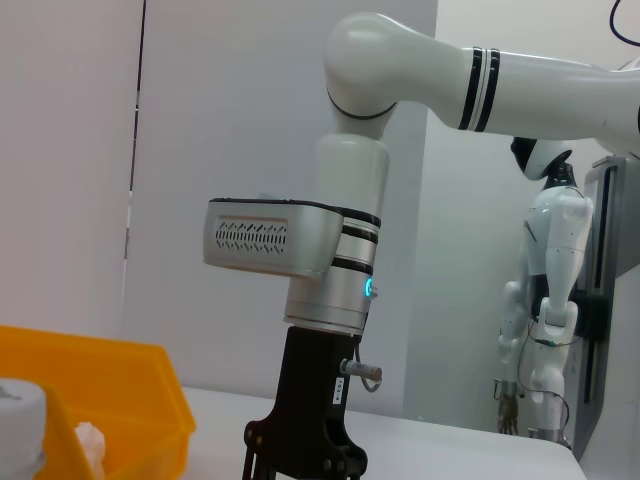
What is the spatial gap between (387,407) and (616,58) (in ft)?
6.894

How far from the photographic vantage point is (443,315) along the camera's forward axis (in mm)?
2477

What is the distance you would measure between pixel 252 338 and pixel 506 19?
2.071 meters

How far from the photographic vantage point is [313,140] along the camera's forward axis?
803 millimetres

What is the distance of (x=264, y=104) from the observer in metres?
0.816

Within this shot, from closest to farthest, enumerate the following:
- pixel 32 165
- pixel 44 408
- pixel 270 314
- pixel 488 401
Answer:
1. pixel 44 408
2. pixel 32 165
3. pixel 270 314
4. pixel 488 401

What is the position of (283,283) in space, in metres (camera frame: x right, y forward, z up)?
(-0.040, 0.810, -0.054)

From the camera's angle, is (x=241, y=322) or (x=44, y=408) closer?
(x=44, y=408)

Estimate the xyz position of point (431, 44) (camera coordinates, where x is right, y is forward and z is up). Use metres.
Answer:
(0.081, 0.421, 0.136)

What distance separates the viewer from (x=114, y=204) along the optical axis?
81.3 centimetres

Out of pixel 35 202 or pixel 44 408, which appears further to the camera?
pixel 35 202

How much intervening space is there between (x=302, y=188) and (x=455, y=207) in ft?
5.754

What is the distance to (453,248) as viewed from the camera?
2463 millimetres

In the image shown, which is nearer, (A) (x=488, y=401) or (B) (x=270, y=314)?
(B) (x=270, y=314)

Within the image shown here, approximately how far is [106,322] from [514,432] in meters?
1.912

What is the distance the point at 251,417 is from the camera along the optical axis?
71.5 cm

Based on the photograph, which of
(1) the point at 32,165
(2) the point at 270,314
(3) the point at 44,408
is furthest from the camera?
(2) the point at 270,314

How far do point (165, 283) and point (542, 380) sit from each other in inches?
51.01

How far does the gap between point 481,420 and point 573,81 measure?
2.255m

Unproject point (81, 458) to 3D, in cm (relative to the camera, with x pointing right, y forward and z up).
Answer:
(-13.7, 36.4, -12.8)

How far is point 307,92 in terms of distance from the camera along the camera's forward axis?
2.645 feet

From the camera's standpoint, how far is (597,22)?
2360 millimetres

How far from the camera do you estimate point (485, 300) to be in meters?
2.447
